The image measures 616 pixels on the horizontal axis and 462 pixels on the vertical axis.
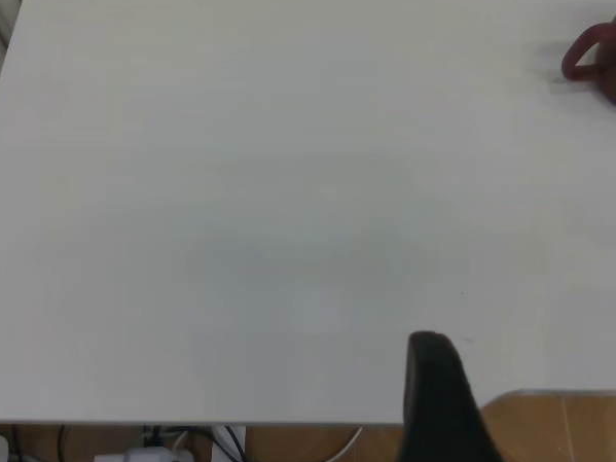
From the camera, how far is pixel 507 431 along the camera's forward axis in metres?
1.391

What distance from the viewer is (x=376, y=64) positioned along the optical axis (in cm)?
58.0

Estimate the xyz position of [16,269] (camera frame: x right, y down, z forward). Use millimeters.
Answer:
(-230, 30, 505)

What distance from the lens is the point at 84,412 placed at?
0.456 m

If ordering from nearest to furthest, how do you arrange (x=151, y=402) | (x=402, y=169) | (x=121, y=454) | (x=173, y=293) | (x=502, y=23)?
(x=151, y=402), (x=173, y=293), (x=402, y=169), (x=502, y=23), (x=121, y=454)

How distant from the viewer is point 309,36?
0.597m

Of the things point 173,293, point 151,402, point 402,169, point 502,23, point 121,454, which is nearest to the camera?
point 151,402

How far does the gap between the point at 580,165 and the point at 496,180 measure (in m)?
0.072

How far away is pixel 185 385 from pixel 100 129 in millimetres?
244

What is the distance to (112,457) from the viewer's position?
130.9 cm

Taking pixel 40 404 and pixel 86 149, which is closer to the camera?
pixel 40 404

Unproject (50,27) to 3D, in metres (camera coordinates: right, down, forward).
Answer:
(-0.246, -0.196, 0.612)

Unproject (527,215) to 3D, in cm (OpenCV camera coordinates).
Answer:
(17.7, -1.2, 51.0)

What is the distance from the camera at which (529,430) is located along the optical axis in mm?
1390

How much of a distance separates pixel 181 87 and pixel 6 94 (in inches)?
6.25

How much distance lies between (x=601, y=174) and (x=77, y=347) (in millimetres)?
438

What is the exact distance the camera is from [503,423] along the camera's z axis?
4.589ft

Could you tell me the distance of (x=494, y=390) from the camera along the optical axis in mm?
453

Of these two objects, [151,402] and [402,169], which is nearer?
[151,402]

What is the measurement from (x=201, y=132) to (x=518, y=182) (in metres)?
0.274

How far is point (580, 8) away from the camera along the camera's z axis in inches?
23.55

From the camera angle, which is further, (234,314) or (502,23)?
(502,23)

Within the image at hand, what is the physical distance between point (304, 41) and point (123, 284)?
0.279 m
